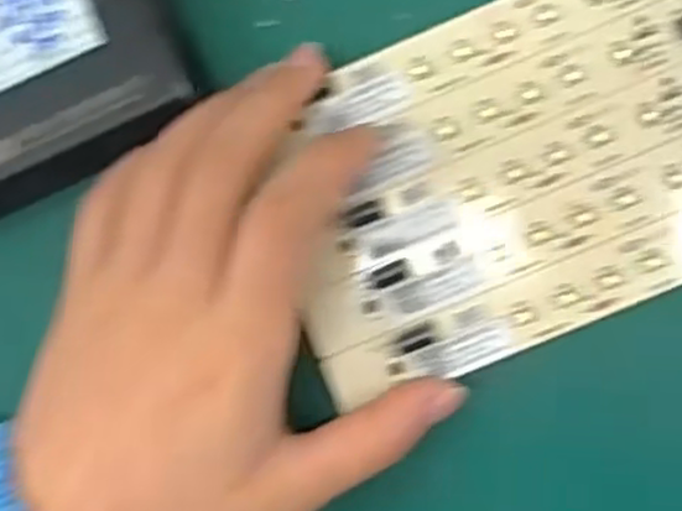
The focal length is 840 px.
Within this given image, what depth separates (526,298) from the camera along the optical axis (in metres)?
0.247

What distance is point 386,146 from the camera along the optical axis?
0.255m

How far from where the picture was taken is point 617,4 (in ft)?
0.774

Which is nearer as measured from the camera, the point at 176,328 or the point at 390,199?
the point at 176,328

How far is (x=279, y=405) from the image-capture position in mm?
238

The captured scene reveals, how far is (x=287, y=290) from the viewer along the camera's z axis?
9.27 inches

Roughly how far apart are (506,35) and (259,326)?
0.363ft

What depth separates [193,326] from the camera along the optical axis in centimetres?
23.1

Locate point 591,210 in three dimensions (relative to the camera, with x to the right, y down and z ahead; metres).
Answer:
(0.074, -0.013, 0.241)

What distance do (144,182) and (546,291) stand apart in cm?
11.9

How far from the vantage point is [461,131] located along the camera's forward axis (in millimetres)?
249

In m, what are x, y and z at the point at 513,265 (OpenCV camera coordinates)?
(0.051, 0.003, 0.247)

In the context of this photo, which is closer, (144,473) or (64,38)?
(144,473)

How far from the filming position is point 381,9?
26.9 cm

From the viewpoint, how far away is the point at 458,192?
251 mm

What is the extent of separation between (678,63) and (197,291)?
0.151 m

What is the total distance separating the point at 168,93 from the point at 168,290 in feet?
0.192

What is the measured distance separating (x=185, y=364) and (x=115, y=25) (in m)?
0.103

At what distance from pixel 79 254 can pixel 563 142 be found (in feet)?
0.473

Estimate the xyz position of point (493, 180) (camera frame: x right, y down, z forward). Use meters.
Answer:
(0.046, -0.023, 0.248)
